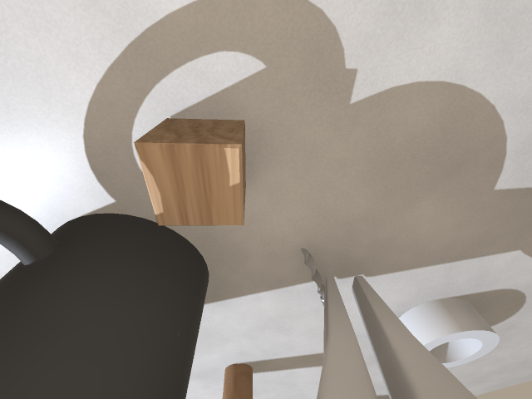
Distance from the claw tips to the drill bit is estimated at 0.6 in.
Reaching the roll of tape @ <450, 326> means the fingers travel 2.5 in right, 1.1 in down and 0.2 in back.
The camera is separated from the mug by 2.4 in.
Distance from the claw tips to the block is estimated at 3.8 in.
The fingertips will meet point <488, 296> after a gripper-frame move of 3.8 in right, 1.0 in down and 0.5 in forward.
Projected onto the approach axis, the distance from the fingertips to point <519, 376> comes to 1.3 in.
